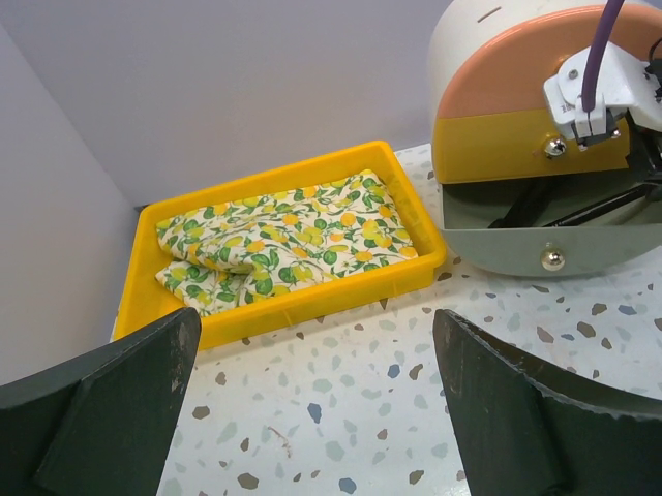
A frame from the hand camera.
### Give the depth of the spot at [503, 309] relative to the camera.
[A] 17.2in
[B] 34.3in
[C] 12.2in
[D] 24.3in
[A] 17.2in

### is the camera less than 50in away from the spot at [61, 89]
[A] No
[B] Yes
[B] Yes

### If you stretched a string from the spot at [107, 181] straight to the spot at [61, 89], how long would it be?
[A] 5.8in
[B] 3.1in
[A] 5.8in

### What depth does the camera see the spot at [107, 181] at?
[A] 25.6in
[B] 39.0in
[A] 25.6in

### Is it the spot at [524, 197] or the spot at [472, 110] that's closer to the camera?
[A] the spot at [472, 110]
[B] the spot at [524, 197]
[A] the spot at [472, 110]

